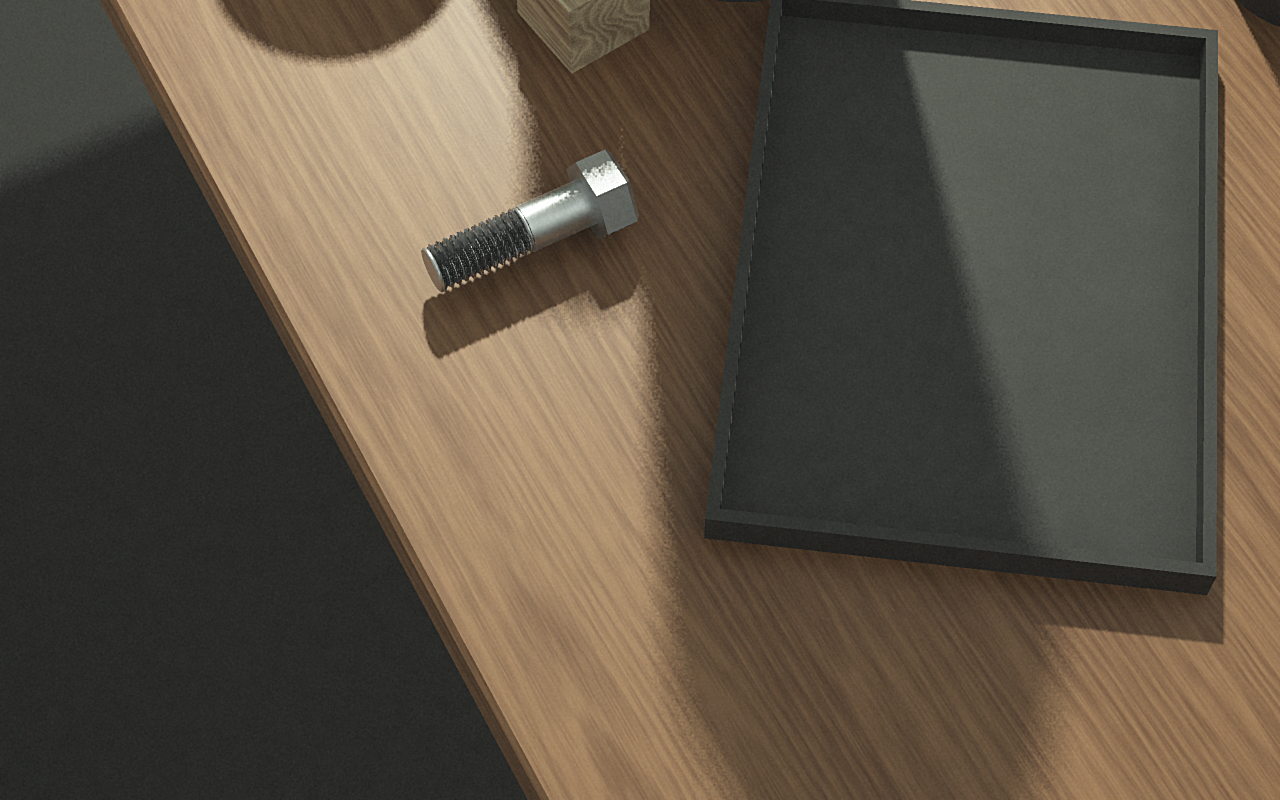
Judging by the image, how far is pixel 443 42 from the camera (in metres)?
0.777

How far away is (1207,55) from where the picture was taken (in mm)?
757

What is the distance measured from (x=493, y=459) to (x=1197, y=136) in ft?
0.846

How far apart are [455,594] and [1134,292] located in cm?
23.5

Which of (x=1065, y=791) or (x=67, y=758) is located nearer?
(x=1065, y=791)

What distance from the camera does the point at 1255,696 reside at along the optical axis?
2.162 feet

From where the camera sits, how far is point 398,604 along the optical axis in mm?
1512

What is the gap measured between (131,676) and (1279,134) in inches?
37.36

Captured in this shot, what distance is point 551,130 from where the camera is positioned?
759 mm

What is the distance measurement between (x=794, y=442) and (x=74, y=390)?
1000 millimetres

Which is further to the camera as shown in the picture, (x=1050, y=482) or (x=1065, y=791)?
(x=1050, y=482)

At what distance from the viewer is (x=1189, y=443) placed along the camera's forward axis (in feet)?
2.285

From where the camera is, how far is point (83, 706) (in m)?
1.477

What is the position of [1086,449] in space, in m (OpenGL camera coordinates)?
(0.136, -0.015, -0.695)

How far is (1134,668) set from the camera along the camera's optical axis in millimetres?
663

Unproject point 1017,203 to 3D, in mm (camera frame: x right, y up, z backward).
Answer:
(122, 64, -740)
